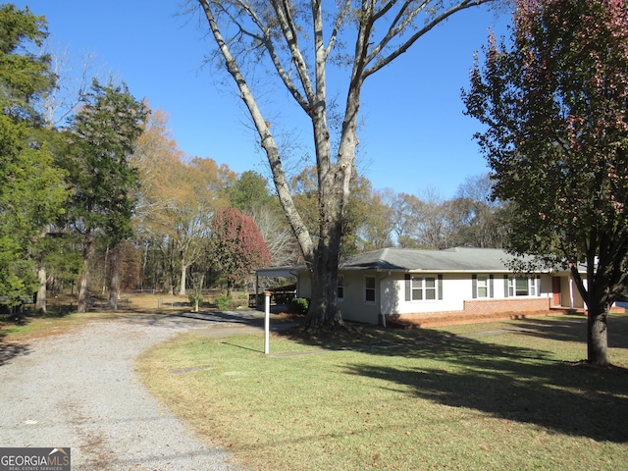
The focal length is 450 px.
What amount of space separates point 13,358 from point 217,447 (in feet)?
27.1

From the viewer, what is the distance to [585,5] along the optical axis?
315 inches

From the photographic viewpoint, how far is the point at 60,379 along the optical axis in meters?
8.43

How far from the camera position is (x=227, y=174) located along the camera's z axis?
159 ft

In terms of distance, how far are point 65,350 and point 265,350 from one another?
5.29 m

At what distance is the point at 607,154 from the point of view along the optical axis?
26.0 ft

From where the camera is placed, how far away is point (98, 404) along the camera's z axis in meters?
6.64

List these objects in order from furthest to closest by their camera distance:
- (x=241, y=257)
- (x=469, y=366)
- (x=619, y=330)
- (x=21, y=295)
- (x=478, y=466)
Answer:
(x=241, y=257)
(x=619, y=330)
(x=21, y=295)
(x=469, y=366)
(x=478, y=466)

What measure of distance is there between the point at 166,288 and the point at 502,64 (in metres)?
51.5

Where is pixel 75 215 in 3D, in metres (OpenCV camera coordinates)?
(-11.55, -0.97, 21.66)

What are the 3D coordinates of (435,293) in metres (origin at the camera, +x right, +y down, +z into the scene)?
(5.51, 2.65, 20.38)

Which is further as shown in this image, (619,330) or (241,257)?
(241,257)

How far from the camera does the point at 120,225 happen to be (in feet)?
74.8

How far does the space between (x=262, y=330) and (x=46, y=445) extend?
38.0 ft

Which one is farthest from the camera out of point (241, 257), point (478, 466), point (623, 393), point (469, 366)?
point (241, 257)

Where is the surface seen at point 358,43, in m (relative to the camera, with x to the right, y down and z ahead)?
(1.49, -6.41, 14.96)

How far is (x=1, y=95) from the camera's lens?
1193 centimetres

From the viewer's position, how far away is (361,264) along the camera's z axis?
19891 mm

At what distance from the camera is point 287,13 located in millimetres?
14922

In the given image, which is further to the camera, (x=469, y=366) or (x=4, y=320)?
(x=4, y=320)

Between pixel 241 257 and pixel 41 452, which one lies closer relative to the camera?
pixel 41 452

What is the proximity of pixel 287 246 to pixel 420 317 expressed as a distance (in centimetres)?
2392

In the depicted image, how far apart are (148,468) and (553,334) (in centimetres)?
1594
